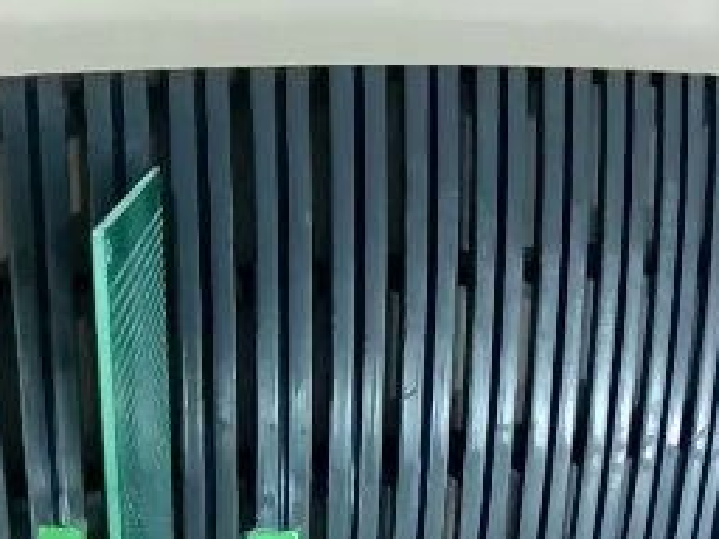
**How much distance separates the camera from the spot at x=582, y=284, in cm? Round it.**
22 cm.

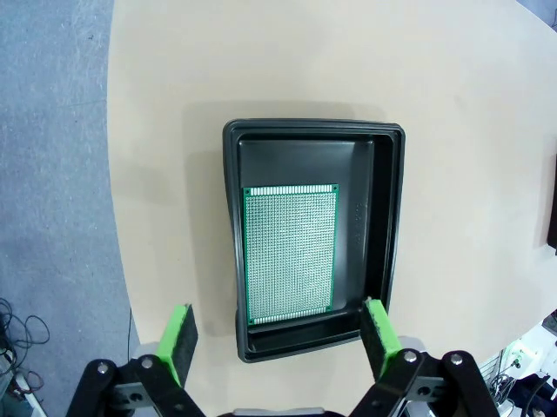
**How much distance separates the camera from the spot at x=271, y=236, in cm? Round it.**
24 cm.

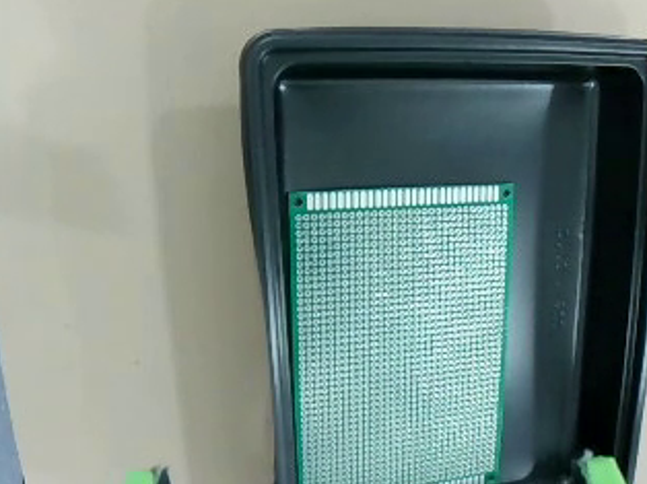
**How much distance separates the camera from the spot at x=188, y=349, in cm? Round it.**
24 cm.

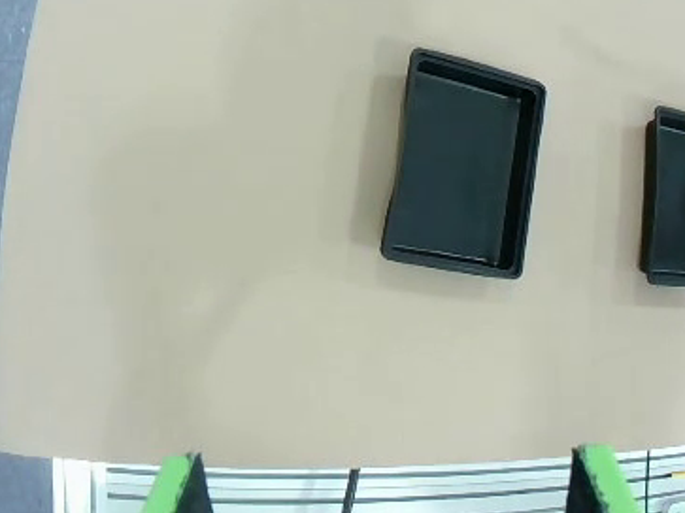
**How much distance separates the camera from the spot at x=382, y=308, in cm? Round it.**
60 cm.

